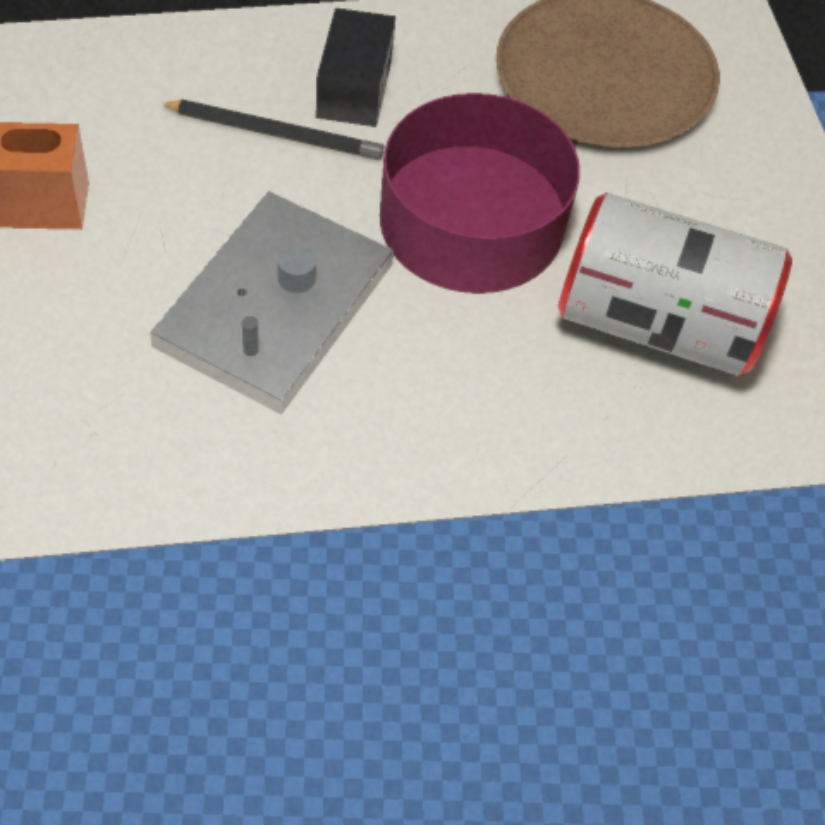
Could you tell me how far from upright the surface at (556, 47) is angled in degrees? 90
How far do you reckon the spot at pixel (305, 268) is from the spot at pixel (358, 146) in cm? 12.3
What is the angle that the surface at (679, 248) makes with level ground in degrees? 10
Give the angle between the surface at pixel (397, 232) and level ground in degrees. 89
